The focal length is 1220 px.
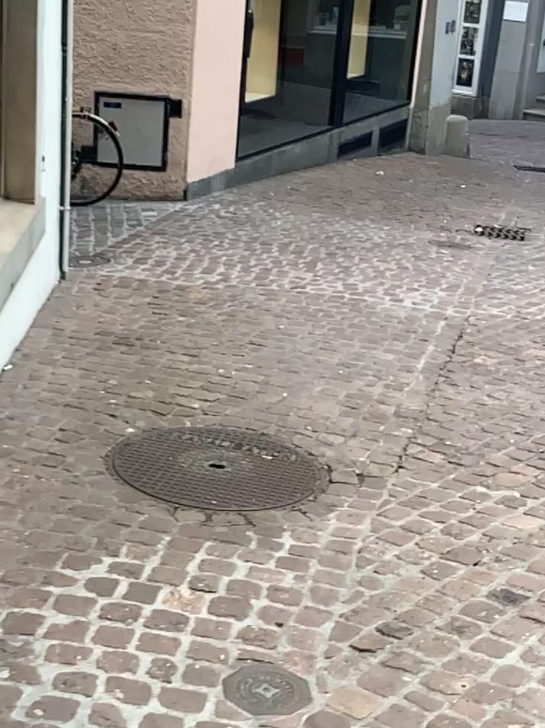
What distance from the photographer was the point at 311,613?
306 centimetres

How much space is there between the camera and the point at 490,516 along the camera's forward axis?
368 cm

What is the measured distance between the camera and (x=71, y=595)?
302 cm

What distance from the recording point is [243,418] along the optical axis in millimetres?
4414

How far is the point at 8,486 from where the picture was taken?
3.63 metres

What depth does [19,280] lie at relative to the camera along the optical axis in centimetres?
482

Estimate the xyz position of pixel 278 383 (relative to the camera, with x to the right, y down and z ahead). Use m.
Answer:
(0.02, 0.08, 4.82)

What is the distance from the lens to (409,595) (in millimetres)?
3167

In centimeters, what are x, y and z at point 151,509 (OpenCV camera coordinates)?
(-35, 43, 358)

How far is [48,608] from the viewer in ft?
9.69

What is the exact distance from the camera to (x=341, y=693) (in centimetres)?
271

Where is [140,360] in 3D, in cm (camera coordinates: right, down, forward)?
(-53, -1, 491)
